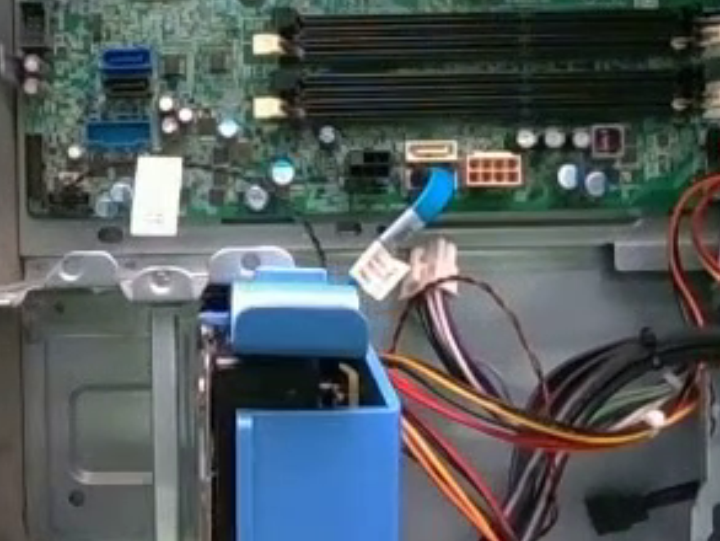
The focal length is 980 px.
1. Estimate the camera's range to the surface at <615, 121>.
Approx. 34.8 centimetres.
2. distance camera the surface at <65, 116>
Approx. 32.6 centimetres.
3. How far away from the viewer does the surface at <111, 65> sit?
Approx. 32.5 centimetres.
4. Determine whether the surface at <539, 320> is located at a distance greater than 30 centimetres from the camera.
Yes.
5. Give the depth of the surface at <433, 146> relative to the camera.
Approx. 33.6 centimetres.
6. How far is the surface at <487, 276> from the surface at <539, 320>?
Approx. 2.5 centimetres.
